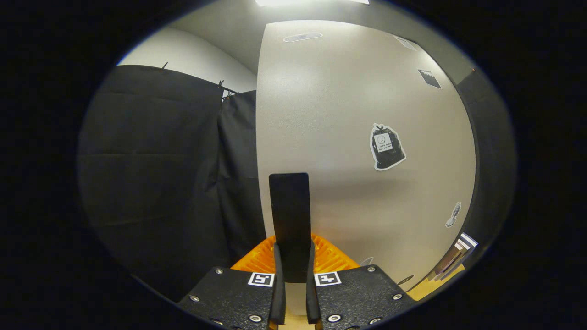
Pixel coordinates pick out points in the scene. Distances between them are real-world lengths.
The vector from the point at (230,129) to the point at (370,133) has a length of 0.467m.
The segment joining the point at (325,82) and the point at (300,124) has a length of 0.071m.
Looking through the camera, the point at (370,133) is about 0.141m away.
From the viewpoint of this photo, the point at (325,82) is 0.145m away.
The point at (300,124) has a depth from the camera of 0.153m.
